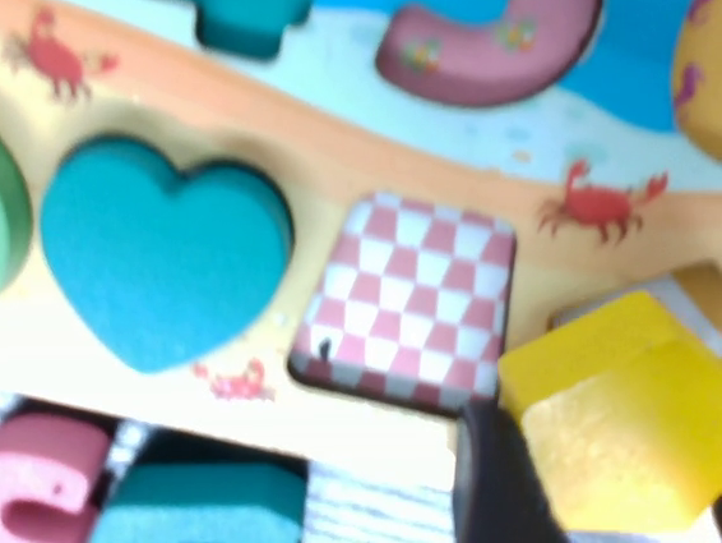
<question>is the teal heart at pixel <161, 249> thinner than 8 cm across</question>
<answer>yes</answer>
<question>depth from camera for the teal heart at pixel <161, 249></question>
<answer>10 cm</answer>
